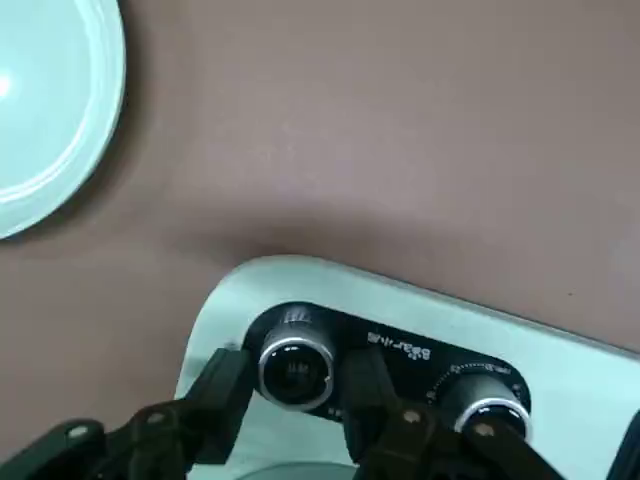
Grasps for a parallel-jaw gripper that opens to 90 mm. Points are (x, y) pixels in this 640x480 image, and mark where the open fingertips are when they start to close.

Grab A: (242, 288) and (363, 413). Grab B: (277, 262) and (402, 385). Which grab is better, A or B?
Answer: A

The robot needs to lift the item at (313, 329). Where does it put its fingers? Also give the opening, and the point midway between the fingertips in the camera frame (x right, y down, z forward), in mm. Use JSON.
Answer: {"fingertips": [[238, 344], [360, 368]], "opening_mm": 55, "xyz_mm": [-11, 50, 172]}

